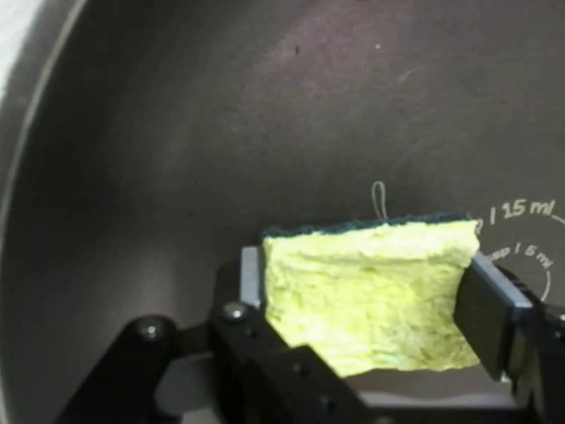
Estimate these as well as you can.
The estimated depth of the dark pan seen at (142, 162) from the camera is sixteen centimetres.
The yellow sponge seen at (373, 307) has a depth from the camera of sixteen centimetres.
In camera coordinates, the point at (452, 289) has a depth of sixteen centimetres.
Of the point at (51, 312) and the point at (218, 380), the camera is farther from the point at (51, 312).
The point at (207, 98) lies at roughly sixteen centimetres from the camera.
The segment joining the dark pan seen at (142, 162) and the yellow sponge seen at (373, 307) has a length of eight centimetres.
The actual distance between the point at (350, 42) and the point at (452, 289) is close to eight centimetres.
